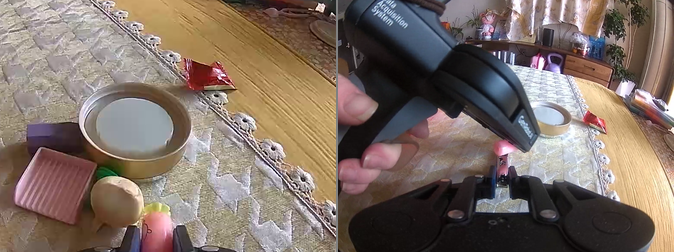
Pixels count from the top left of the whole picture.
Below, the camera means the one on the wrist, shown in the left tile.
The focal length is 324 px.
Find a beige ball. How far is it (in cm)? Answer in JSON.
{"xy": [116, 201], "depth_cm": 17.6}
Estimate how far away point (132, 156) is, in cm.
20.1
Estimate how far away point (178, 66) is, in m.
0.307
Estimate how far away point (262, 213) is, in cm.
20.8
